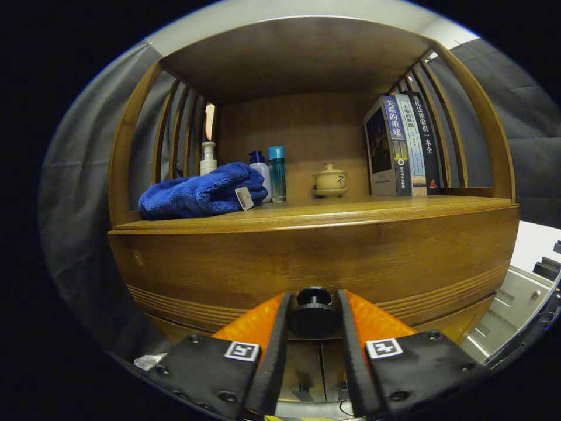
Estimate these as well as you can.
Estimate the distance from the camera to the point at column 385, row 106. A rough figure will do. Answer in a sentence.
That's 299mm.
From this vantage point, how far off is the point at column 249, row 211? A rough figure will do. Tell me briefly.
255mm or so.
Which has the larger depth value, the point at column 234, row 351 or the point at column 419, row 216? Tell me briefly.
The point at column 419, row 216.
